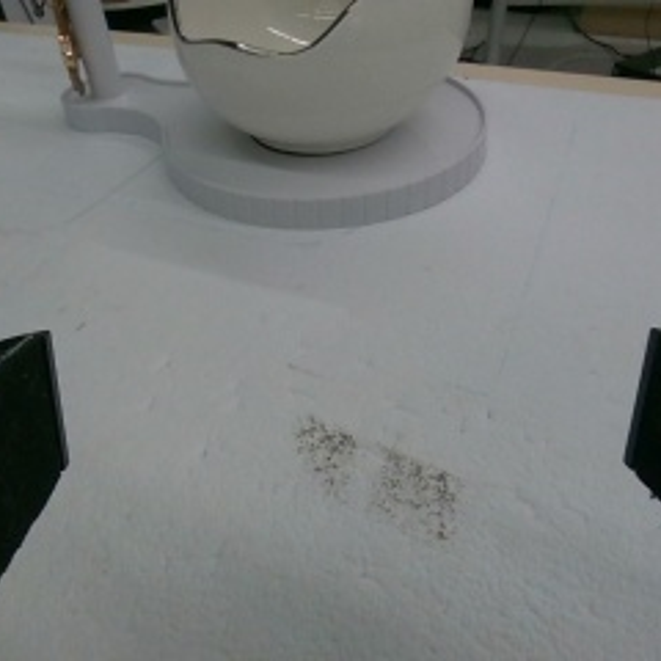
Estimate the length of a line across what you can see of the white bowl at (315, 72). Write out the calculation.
Physical span ≈ 10.8 cm
Edge pixels: (191, 77), (442, 77)
Span in pixels = 442 - 191 = 251 px
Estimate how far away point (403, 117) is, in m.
0.267
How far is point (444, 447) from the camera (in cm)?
17.6
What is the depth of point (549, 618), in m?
0.139
